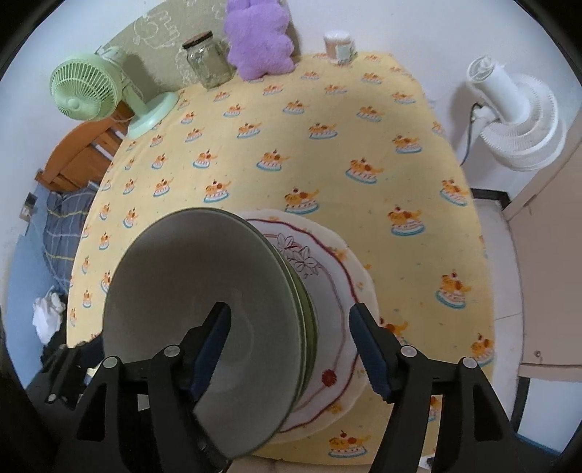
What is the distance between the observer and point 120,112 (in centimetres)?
45.7

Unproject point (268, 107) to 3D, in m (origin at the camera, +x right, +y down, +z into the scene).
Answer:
(-0.035, -0.236, 0.320)

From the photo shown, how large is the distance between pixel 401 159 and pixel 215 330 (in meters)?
0.268

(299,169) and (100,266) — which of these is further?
(100,266)

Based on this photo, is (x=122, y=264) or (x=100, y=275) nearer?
(x=122, y=264)

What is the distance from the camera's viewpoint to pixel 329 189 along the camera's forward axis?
242mm

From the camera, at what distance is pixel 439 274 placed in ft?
0.608

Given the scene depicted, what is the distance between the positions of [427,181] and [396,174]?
0.132 ft

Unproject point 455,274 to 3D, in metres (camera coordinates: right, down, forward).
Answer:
(0.169, 0.026, 0.181)

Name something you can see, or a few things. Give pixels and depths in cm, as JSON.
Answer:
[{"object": "flowered plate", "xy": [327, 291], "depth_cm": 16.0}]

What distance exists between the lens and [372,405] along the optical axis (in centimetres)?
15.8

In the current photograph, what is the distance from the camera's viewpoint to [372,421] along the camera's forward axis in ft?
0.497

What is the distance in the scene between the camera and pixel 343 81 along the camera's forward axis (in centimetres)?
31.1

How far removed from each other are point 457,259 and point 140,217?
0.438m

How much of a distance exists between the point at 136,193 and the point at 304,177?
1.003 feet

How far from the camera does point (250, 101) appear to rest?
33.9 centimetres

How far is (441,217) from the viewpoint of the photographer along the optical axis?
203 mm

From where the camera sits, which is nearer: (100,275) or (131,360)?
(131,360)
